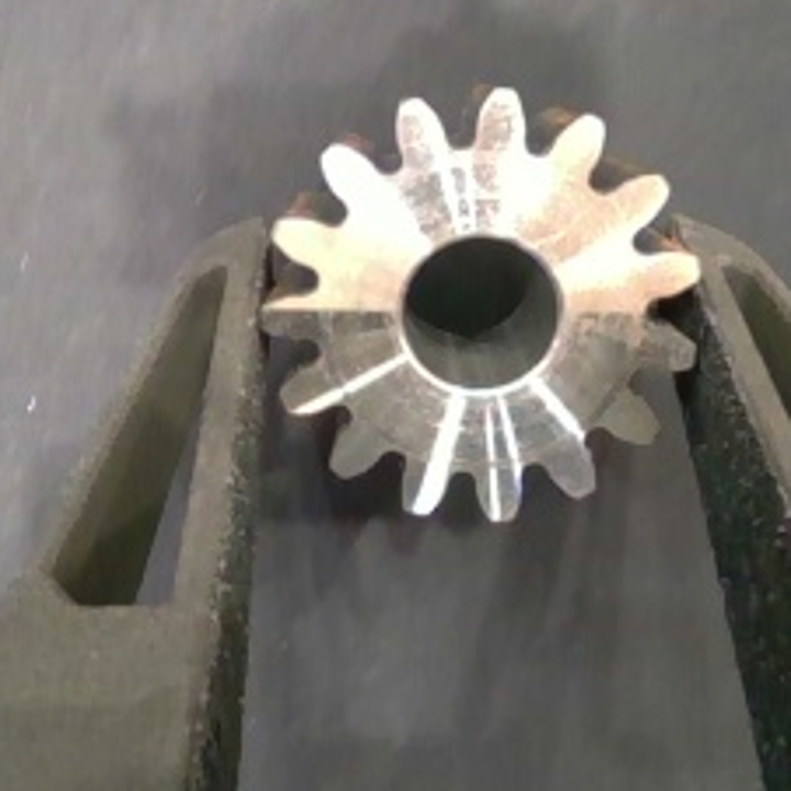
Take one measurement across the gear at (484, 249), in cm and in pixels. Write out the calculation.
True size ≈ 3.7 cm
Endpoints: (465, 475), (499, 87)
Apparent size = √((499 − 465)² + (475 − 87)²) = 389 px
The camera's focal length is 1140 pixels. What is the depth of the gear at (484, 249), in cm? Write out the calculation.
Distance = focal length × true size / apparent size = 1140 × 3.7 / 389 = 10.8 cm
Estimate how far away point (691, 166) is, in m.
0.140
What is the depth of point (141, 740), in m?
0.067
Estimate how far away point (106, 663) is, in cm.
7.1
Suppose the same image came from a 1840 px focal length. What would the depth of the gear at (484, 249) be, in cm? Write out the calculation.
Distance = focal length × true size / apparent size = 1840 × 3.7 / 389 = 17.5 cm
